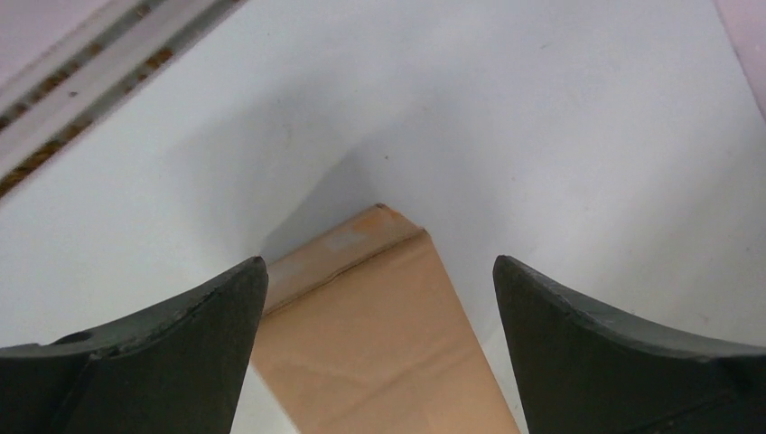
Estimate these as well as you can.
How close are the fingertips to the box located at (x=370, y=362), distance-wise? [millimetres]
The gap is 98mm.
